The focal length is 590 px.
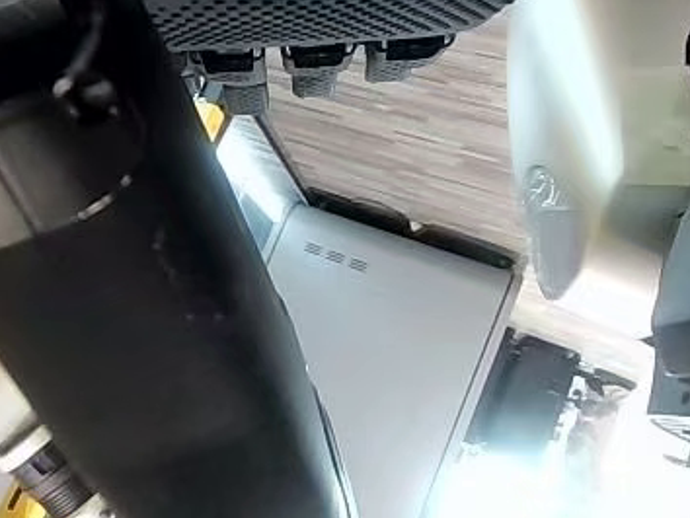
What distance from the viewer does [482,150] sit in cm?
124.9

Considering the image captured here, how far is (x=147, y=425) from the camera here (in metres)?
0.083

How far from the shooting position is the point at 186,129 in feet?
0.221

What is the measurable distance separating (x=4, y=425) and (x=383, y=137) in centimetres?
115.4

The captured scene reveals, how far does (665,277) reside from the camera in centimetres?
18.0

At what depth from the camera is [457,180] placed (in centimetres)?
139.4

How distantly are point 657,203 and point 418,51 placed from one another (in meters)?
0.120

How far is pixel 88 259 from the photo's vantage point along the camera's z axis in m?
0.066

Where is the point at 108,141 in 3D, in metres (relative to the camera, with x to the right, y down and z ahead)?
(-0.025, -0.013, 0.061)

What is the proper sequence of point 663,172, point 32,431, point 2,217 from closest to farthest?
point 2,217, point 663,172, point 32,431

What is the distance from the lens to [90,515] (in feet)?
1.073

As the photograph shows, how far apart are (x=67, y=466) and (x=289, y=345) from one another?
287 mm

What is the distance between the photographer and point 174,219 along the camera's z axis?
6.7 centimetres

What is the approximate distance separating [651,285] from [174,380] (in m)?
0.192

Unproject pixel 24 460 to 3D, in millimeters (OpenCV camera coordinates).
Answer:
(-178, 113, 312)

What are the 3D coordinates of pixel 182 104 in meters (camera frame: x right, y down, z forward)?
(-0.019, -0.018, 0.067)

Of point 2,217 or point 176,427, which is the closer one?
point 2,217

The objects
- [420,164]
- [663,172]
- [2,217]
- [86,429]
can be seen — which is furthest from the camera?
[420,164]

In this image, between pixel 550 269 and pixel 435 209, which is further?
pixel 435 209

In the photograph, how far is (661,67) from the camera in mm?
229

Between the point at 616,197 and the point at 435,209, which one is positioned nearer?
the point at 616,197

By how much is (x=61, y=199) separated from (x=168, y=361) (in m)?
0.025

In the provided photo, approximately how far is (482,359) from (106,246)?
1.661 metres
